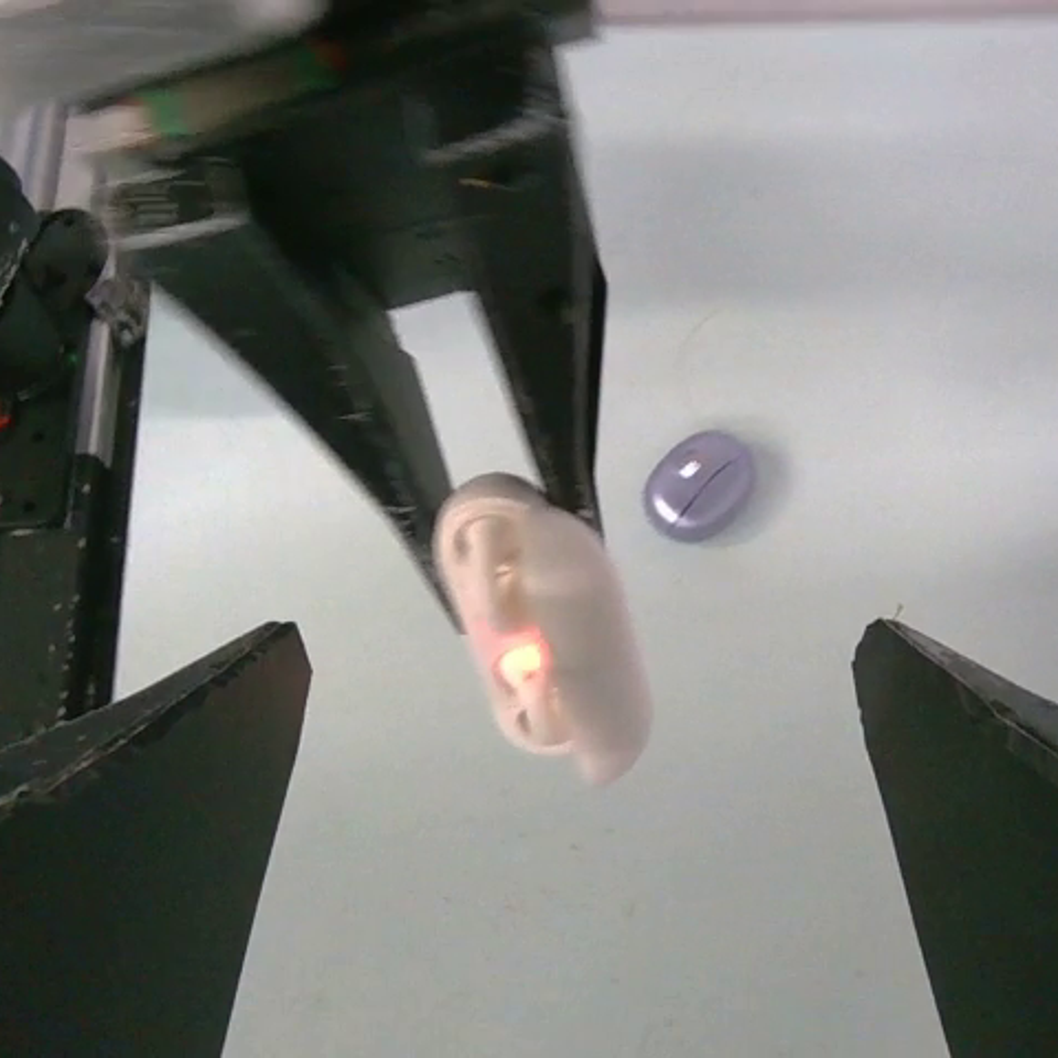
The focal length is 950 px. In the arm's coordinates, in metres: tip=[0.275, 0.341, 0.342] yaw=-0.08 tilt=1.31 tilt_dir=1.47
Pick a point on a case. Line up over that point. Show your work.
Case: at (549, 640)
Going straight down, the gripper lands at: (562, 705)
Error right in the picture ≈ -0.003 m
Error up in the picture ≈ 0.010 m
Picture right, in the arm's axes = (cos(yaw), sin(yaw)) = (cos(-0.08), sin(-0.08)) = (0.997, -0.080)
Picture up, in the arm's axes = (-sin(yaw), cos(yaw)) = (0.080, 0.997)
Move = error right × picture right + error up × picture up = -0.003 × (0.997, -0.080) + 0.010 × (0.080, 0.997) = (-0.002, 0.010) m
Goal = tip + move = (0.275, 0.341) + (-0.002, 0.010) = (0.273, 0.351) m
Distance to move = √((-0.002)² + 0.010²) = 0.010 m
Lined up to begin with (within 0.02 m)? 0.010 < 0.02, so yes
